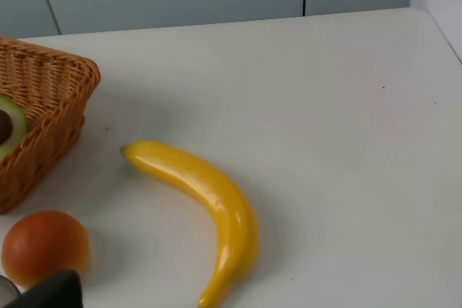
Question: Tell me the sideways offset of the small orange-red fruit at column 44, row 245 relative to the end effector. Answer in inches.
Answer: It's 6.6 in left.

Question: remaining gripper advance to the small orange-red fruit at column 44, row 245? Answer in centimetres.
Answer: 22.7 cm in the pointing direction.

